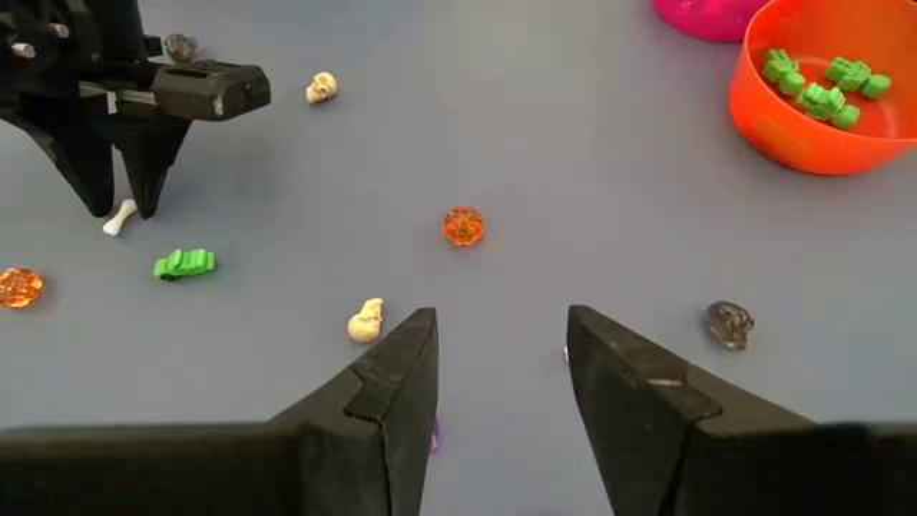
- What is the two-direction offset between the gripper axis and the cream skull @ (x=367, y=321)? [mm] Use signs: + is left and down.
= [56, 60]
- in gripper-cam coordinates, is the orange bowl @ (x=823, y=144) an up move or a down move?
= up
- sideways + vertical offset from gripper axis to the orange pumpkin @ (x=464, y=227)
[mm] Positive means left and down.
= [6, 22]
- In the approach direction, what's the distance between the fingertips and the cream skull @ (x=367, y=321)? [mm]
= 117
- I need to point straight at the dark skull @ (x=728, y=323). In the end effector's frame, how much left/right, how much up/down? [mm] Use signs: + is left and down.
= [-124, 56]
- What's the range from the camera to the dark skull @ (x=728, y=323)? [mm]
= 229
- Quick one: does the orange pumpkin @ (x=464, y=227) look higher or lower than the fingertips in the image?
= higher
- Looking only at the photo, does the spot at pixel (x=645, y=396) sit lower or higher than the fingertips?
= lower
